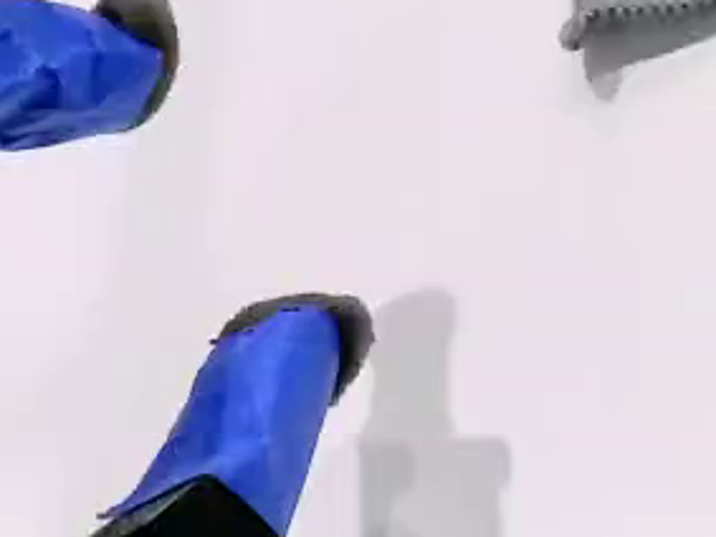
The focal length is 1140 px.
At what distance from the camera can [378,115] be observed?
18.5 cm

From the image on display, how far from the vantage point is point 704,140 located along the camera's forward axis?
0.459 feet

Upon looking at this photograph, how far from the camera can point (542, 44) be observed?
16.1 cm

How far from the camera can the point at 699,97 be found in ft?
0.464

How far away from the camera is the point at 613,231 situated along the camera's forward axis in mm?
148

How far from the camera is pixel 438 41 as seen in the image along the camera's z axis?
0.580 feet

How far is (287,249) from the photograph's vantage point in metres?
0.197

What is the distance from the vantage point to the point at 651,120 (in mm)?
146
